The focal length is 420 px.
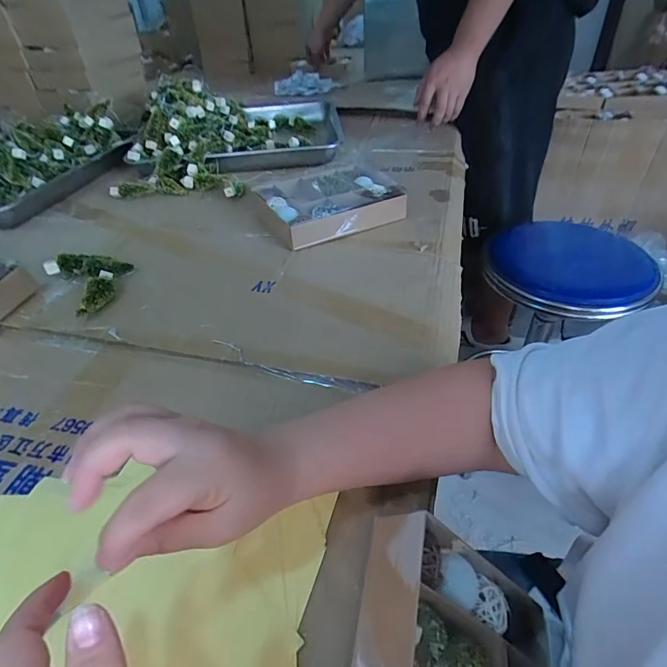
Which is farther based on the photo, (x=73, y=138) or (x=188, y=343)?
(x=73, y=138)

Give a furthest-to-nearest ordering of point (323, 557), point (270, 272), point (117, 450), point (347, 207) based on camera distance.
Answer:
point (347, 207), point (270, 272), point (323, 557), point (117, 450)

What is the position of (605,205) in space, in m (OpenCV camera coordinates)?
(0.881, -0.415, 1.368)

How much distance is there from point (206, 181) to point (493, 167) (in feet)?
2.499

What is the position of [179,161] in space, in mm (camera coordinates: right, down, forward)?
(-295, -329, 806)

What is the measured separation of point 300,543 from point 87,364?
318 millimetres

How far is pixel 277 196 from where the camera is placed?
687mm

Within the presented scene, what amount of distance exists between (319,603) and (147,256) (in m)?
0.523

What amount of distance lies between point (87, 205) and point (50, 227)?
76 millimetres

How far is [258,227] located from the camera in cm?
69.2

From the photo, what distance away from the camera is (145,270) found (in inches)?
23.63

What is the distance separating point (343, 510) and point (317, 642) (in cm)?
8.6

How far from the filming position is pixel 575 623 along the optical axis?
0.792 ft

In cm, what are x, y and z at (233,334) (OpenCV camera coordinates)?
(-11.9, 0.1, 50.2)

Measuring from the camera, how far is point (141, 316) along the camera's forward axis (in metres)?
0.518

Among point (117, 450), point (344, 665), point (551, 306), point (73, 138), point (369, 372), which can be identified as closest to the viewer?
point (117, 450)

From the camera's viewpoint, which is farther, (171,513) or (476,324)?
(476,324)

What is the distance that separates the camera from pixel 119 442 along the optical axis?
0.676 feet

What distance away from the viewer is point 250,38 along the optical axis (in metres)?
1.592

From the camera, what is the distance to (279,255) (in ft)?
1.999

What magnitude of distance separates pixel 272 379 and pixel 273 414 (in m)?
0.037

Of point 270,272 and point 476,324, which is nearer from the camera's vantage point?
point 270,272

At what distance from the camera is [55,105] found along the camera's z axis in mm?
1052
